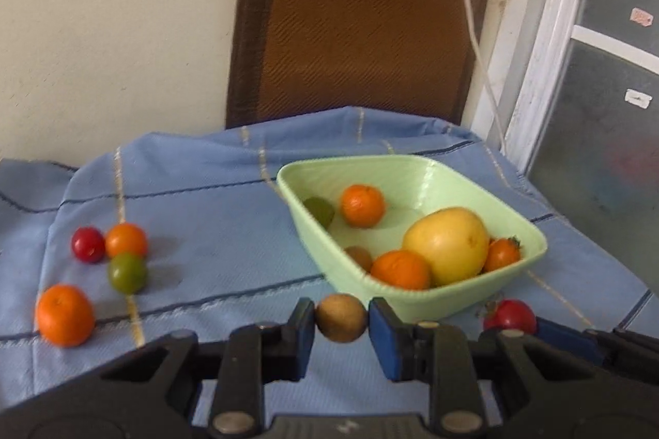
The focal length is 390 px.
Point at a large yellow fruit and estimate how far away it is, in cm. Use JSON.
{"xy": [446, 245], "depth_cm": 24.3}
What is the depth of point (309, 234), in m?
0.260
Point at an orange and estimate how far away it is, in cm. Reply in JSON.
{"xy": [65, 315], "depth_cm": 16.3}
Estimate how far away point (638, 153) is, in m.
0.405
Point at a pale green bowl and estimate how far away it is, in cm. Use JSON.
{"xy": [446, 297], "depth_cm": 20.9}
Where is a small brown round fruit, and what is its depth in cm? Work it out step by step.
Location: (340, 317)
Edges: (341, 293), (341, 343)
Apparent size = 343 - 293 = 50 px
Physical size: about 1.9 cm
Depth = focal length * physical size / apparent size = 390 * 1.9 / 50 = 14.8 cm
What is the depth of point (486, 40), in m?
0.551
